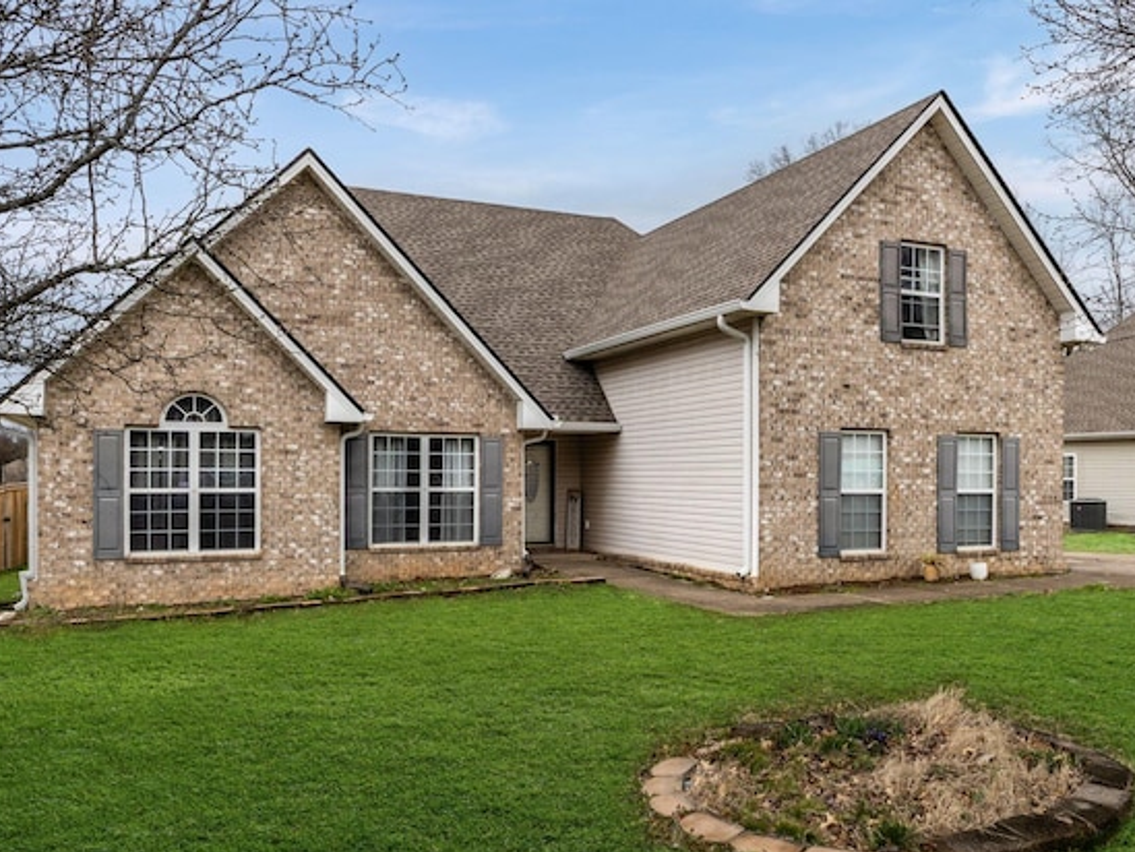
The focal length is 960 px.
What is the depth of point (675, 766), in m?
5.852
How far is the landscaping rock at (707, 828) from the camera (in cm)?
490.8
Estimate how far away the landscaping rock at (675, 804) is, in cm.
523.2
